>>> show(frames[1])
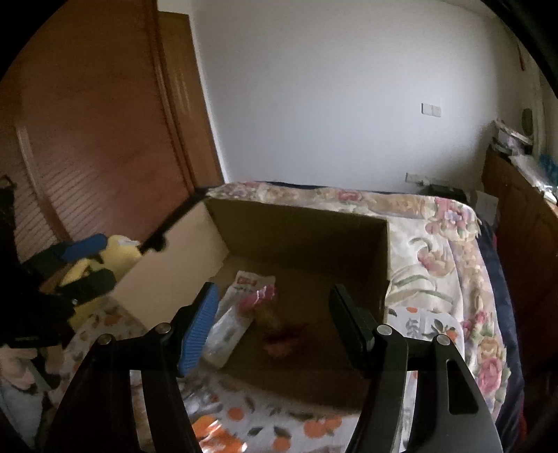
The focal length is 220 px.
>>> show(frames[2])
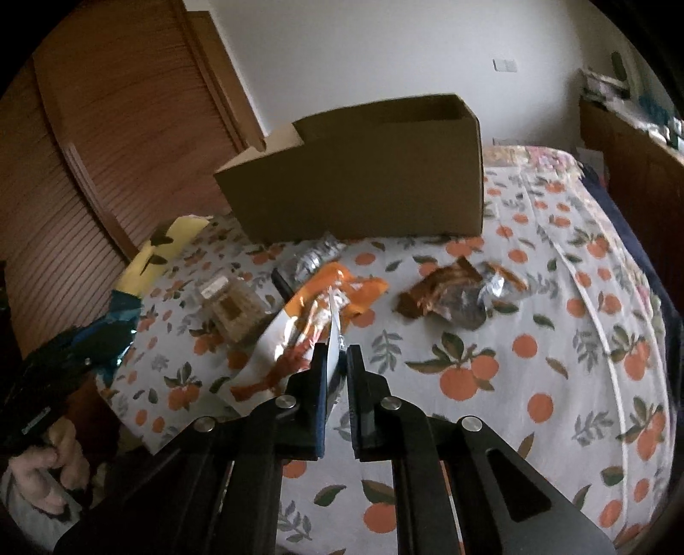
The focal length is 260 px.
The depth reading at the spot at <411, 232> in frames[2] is 27 cm.
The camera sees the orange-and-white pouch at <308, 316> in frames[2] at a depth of 21 cm.
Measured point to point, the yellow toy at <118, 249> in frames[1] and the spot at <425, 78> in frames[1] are 204 cm apart.
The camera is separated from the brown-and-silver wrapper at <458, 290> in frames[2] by 19 cm.
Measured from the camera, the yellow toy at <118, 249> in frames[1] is 52 cm away.
